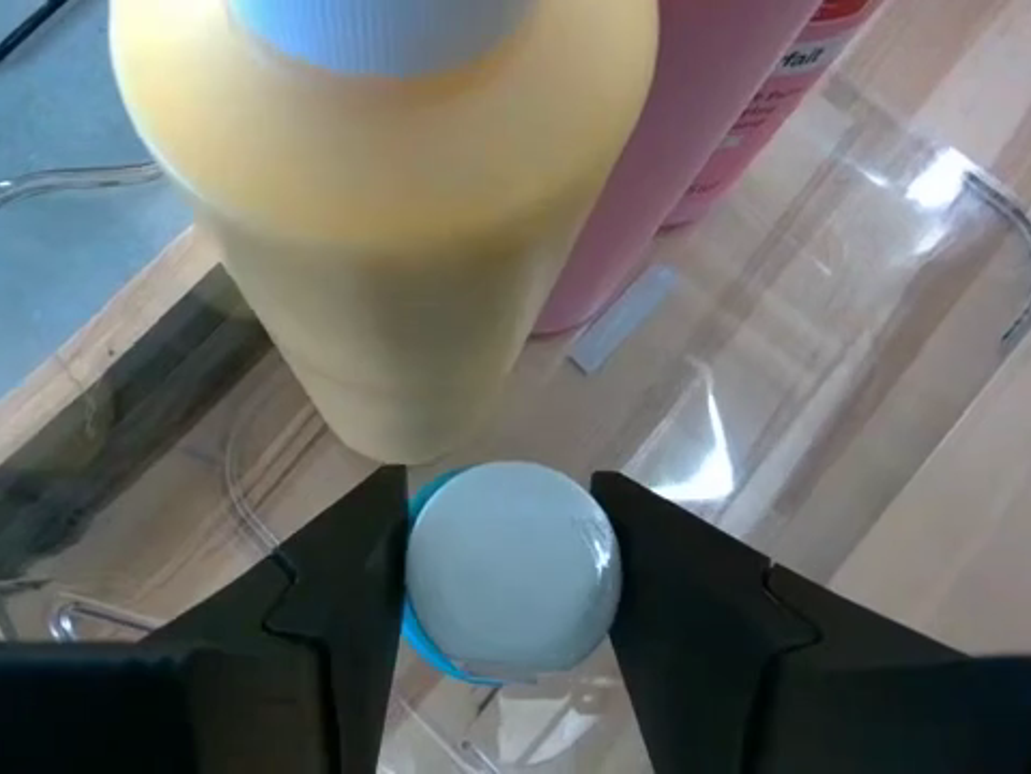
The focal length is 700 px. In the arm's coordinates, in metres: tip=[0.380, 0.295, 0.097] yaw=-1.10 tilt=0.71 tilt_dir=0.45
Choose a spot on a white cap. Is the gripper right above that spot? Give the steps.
White cap: at (512, 579)
Spot straight below the gripper: (503, 514)
Error right in the picture: about -0.001 m
Error up in the picture: about -0.012 m
Picture right, in the arm's axes = (cos(yaw), sin(yaw)) = (cos(-1.10), sin(-1.10)) = (0.454, -0.891)
Picture up, in the arm's axes = (-sin(yaw), cos(yaw)) = (0.891, 0.454)
Move = error right * picture right + error up * picture up = -0.001 * (0.454, -0.891) + (-0.012) * (0.891, 0.454) = (-0.011, -0.005) m
New position = tip + move = (0.380, 0.295) + (-0.011, -0.005) = (0.369, 0.290) m
Length of the move = sqrt((-0.011)^2 + (-0.005)^2) = 0.012 m
Lined up (within 0.02 m)? 0.012 < 0.02, so yes
